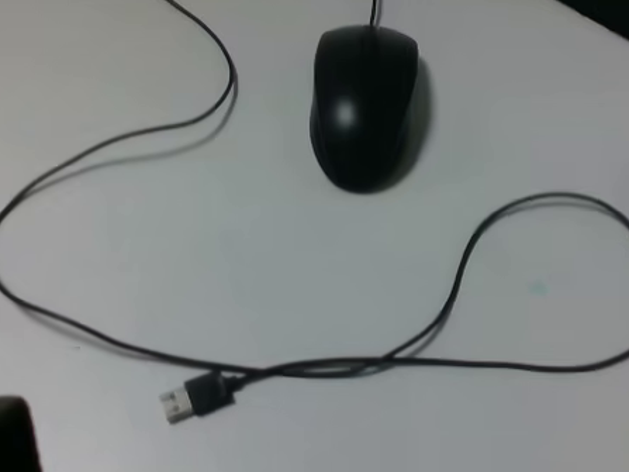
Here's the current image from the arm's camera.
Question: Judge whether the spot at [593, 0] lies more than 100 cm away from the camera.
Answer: nope

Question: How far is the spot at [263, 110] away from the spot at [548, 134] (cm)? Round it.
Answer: 16 cm

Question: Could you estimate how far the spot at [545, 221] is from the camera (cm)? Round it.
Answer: 44 cm

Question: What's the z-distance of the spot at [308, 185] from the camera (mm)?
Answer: 451 mm

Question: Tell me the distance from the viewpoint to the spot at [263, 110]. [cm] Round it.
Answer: 48 cm

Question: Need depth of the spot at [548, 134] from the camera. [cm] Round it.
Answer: 47 cm

